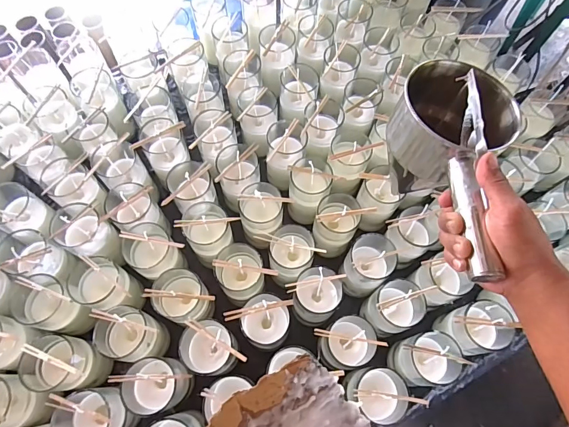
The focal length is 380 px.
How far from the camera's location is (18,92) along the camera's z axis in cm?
65.9

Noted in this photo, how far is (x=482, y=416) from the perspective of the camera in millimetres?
1159

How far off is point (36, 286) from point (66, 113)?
0.325 meters

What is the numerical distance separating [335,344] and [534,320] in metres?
0.272

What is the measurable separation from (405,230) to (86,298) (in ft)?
1.570

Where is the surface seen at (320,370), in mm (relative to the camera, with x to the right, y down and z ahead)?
(33, 147, 357)

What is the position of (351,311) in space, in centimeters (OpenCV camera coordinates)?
(10.8, 15.9, 61.3)

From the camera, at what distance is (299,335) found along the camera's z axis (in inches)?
24.02

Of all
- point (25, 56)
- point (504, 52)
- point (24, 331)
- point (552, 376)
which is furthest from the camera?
point (504, 52)

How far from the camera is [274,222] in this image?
58.5cm

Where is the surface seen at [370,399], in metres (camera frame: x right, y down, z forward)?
(0.113, 0.246, 0.502)

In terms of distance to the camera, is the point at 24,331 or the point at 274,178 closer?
the point at 24,331

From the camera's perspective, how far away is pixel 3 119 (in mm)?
664

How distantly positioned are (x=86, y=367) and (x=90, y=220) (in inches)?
8.08

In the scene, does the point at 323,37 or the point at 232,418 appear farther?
the point at 323,37

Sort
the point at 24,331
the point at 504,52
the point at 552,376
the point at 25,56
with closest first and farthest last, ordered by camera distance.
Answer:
the point at 552,376
the point at 24,331
the point at 25,56
the point at 504,52

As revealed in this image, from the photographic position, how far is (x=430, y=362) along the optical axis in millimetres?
525

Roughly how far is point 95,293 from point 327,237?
1.126 feet

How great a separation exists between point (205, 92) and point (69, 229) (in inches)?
12.41

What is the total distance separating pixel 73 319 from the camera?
1.809 ft

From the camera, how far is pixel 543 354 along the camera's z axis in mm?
325

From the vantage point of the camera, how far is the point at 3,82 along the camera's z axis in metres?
0.653

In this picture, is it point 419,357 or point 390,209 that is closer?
point 419,357
